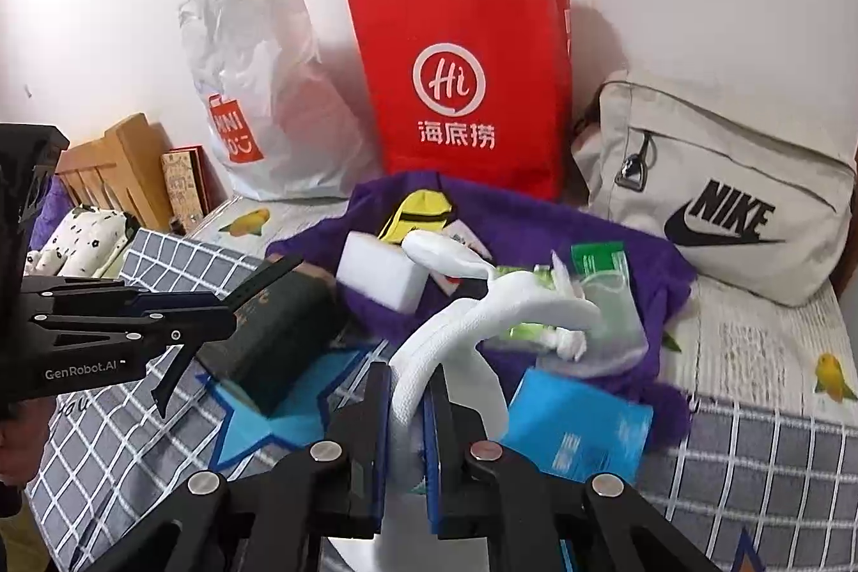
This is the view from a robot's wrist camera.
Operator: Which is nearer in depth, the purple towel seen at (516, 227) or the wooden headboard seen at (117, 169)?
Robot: The purple towel
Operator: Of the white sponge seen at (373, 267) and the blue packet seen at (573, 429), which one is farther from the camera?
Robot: The white sponge
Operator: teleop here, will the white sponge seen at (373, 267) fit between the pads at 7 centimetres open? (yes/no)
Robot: Yes
